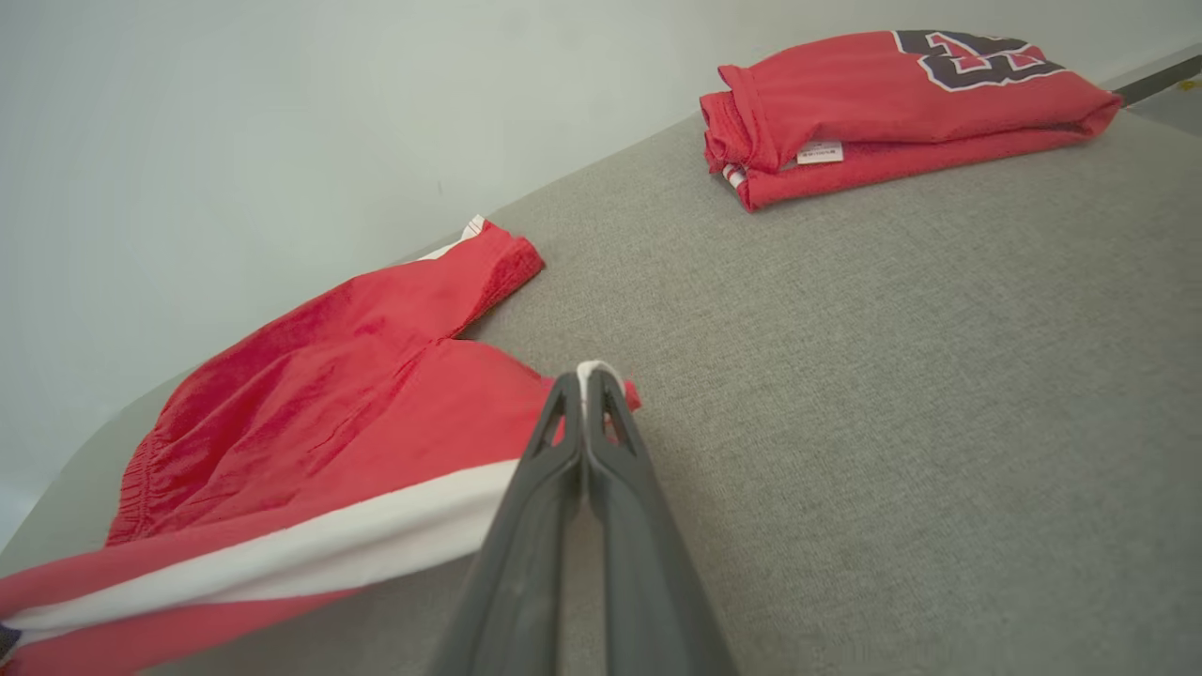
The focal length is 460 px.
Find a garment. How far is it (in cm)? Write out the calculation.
Pixel: (932, 99)
Edges: (706, 142), (1063, 67)
Apparent size = √((1063 - 706)² + (142 - 67)²) = 365 px
Actual size ≈ 20.1 cm
Distance = focal length · actual size / apparent size = 460 · 20.1 / 365 = 25.3 cm
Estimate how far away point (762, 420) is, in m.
0.193
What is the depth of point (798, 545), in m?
0.161
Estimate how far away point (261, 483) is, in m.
0.251
